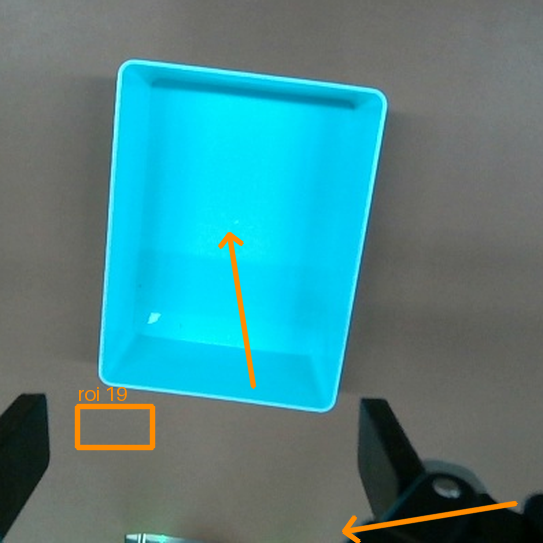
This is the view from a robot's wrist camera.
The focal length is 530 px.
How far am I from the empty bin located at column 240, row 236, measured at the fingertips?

433 mm

